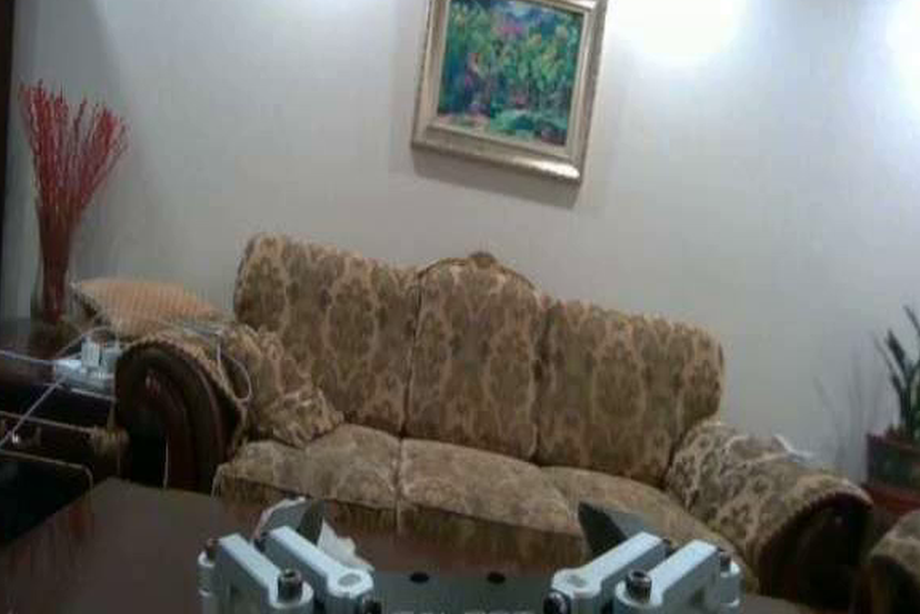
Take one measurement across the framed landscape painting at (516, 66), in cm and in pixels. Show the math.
True span ≈ 75.9 cm
Edges: (424, 52), (595, 78)
Apparent span = √((595 - 424)² + (78 - 52)²) = 173 px
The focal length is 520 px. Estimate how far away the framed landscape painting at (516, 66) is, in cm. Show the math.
Depth = focal length · true span / apparent span = 520 · 75.9 / 173 = 228.1 cm
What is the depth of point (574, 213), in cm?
236.0
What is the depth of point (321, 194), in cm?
233.2
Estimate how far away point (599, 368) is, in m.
2.07
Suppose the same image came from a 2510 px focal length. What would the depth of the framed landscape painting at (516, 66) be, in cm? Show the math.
Depth = focal length · true span / apparent span = 2510 · 75.9 / 173 = 1101.2 cm
